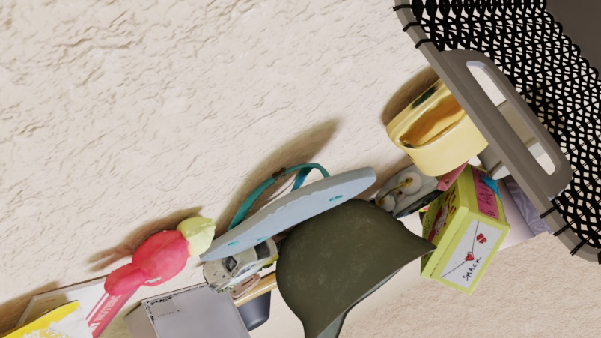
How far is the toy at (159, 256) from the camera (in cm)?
72.3
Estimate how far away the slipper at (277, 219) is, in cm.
77.4
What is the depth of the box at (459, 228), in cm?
101.1
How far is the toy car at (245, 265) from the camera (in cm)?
90.1
